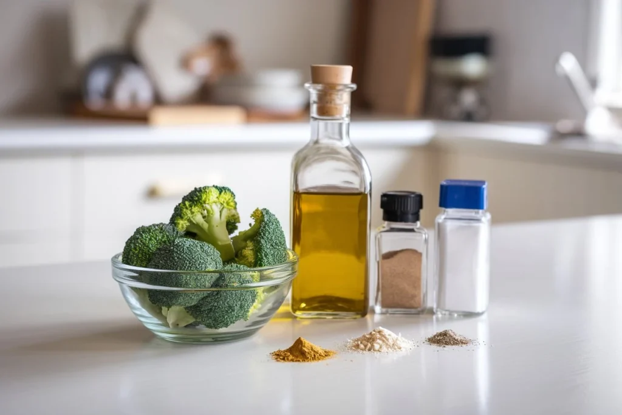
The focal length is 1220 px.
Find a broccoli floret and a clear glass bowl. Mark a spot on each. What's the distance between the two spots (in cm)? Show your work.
Broccoli floret: pixel (182, 262), depth ≈ 91.6 cm
Clear glass bowl: pixel (206, 301), depth ≈ 92.0 cm
Gap across the image ≈ 3.4 cm
Depth gap = 92.0 - 91.6 = 0.4 cm
Straight-line distance = sqrt(gap across the image^2 + depth gap^2) = sqrt(3.4^2 + 0.4^2) = 3.4 cm
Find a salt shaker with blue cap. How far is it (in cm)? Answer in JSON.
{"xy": [463, 248], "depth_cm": 105.2}
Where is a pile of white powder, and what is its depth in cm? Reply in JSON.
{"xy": [379, 342], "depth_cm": 95.0}
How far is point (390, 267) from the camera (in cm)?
105.6
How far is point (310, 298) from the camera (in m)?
1.044
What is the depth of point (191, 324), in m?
0.947
